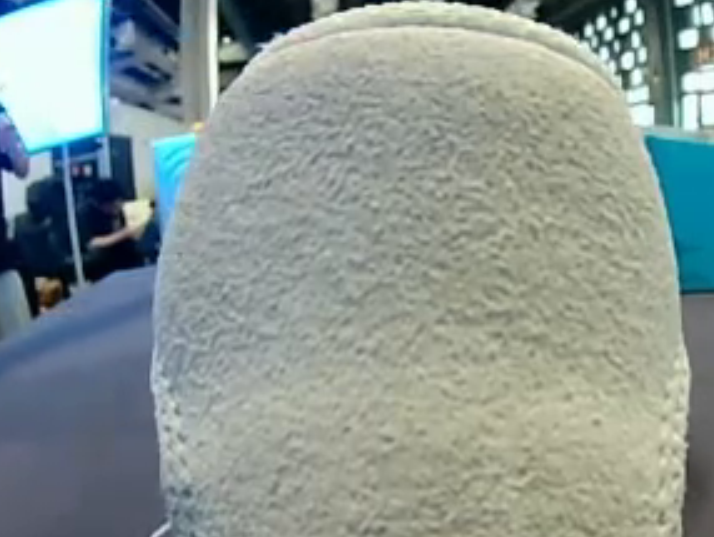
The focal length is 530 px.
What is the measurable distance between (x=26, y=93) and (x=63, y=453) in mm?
2079

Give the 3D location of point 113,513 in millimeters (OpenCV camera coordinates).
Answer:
(-98, 89, 173)

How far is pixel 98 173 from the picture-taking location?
4.04 meters

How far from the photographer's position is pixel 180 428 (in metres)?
0.06

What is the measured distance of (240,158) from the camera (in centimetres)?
6.3

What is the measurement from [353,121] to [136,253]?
3936mm

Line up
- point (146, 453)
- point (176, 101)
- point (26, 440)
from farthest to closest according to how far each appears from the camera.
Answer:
point (176, 101)
point (26, 440)
point (146, 453)

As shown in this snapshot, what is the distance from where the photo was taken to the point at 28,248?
3.04m

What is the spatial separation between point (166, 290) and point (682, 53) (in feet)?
22.70

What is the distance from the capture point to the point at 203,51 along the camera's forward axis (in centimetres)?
516.7

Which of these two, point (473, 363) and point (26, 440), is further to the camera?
point (26, 440)

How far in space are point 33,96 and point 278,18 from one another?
5.67 metres

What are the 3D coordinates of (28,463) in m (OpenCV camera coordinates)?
(-0.171, 0.088, 0.216)

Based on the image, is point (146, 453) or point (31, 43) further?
point (31, 43)

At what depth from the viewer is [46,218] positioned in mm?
3161

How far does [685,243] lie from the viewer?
15.38 inches

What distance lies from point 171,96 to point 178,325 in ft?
21.04

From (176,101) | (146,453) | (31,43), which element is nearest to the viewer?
(146,453)

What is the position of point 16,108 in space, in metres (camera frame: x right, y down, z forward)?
(-1.370, -0.695, 1.724)

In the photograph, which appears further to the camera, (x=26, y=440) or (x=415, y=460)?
(x=26, y=440)

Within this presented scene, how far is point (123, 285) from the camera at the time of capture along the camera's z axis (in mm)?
729

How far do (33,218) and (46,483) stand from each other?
149.46 inches

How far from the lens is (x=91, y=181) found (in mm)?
3709
